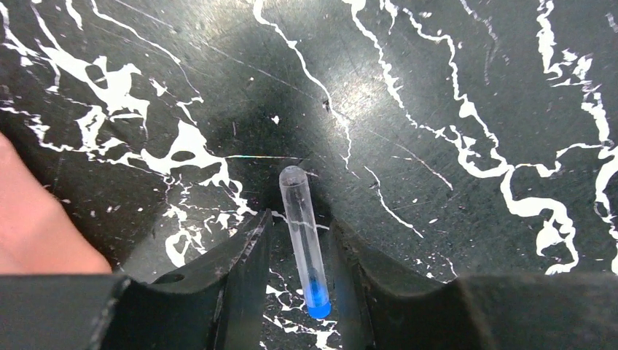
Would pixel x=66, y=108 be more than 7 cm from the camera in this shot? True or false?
true
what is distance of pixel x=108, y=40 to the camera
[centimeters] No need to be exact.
The depth is 11 cm.
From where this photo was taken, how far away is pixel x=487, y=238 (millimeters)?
It's 170 mm away.
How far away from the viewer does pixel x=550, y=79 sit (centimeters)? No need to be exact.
Its depth is about 14 cm.
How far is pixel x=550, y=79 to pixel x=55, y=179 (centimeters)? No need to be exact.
approx 22 cm
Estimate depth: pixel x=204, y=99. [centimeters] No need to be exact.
About 13 cm from the camera.
